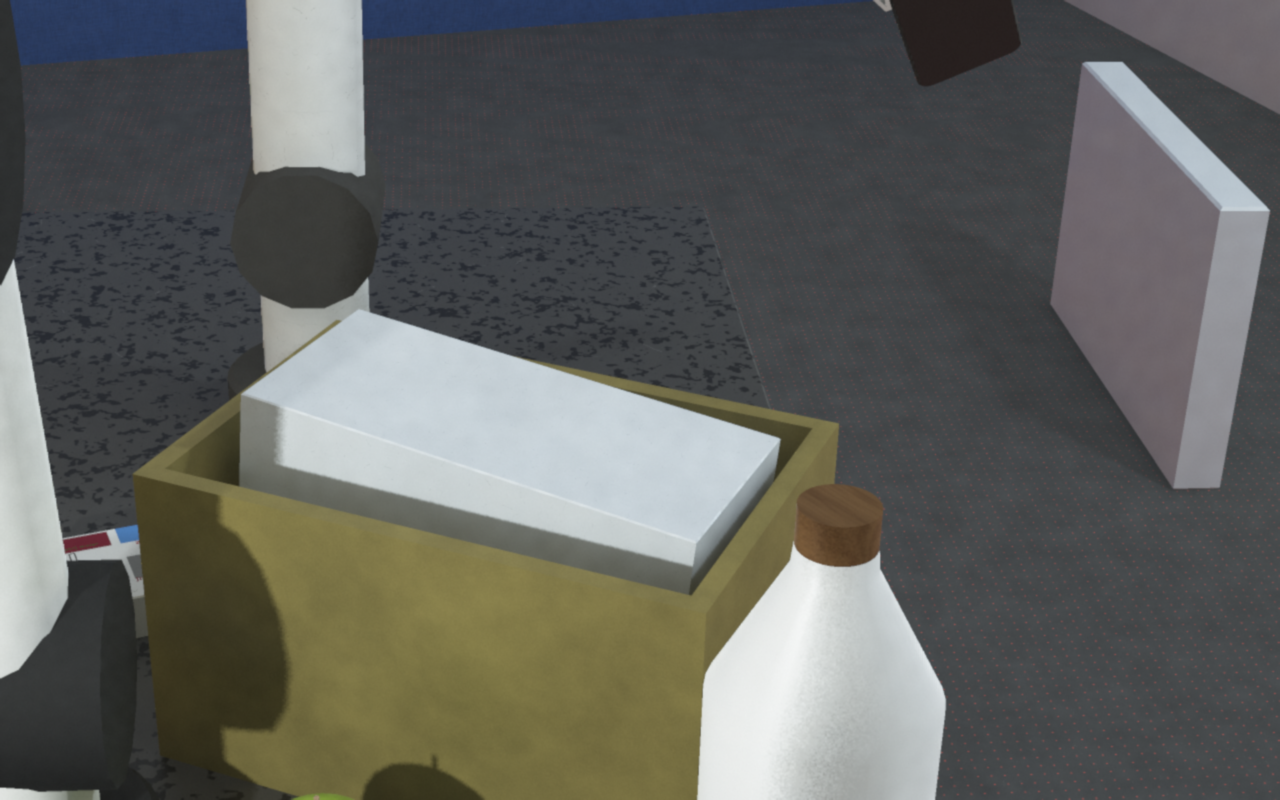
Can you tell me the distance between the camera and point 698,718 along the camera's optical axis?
0.924 metres

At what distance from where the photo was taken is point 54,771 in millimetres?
892

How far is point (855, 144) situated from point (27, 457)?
10.397ft

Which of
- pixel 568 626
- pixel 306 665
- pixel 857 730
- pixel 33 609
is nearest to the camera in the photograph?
pixel 857 730

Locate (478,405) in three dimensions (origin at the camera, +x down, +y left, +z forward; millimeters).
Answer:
(3, 82, 1029)

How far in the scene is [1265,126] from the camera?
159.43 inches

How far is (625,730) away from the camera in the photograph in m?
0.944

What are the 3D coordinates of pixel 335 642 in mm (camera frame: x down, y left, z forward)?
(118, 148, 990)

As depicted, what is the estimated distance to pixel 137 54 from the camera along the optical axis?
4241 millimetres

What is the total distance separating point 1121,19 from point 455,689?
3.955 metres

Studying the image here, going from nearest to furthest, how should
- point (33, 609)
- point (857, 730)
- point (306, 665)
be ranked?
1. point (857, 730)
2. point (33, 609)
3. point (306, 665)

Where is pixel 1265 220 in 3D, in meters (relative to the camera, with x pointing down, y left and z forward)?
(-0.224, -0.781, 2.536)

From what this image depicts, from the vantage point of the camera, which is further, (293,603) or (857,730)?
(293,603)

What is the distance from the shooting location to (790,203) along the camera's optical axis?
11.814 feet

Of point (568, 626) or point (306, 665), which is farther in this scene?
point (306, 665)

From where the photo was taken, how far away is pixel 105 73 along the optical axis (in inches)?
162.90

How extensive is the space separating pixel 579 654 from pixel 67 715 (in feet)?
0.747

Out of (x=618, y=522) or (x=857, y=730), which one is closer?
(x=857, y=730)

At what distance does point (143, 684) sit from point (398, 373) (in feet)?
0.795

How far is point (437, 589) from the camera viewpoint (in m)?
0.951

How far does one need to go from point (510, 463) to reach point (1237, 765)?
4.682 ft

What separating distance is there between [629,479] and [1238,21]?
139.92 inches

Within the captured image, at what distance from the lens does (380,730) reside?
3.292ft
